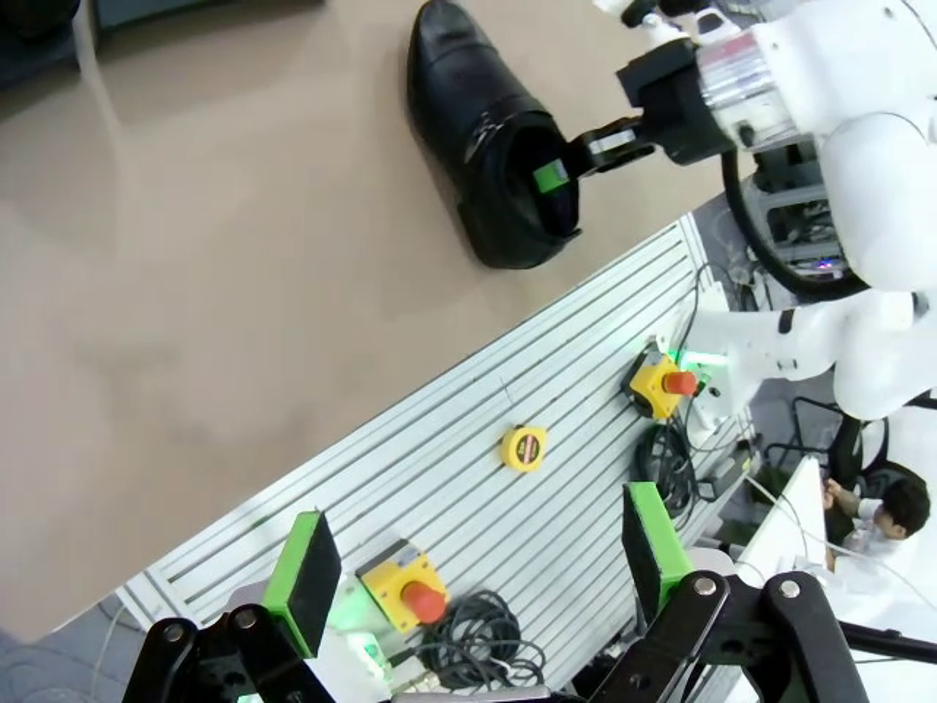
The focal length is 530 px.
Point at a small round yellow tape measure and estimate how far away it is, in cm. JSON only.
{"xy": [524, 443], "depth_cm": 69.3}
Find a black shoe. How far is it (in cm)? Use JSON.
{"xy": [479, 120], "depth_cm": 41.3}
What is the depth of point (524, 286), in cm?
53.6
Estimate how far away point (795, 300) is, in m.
2.54
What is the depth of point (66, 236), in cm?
30.9
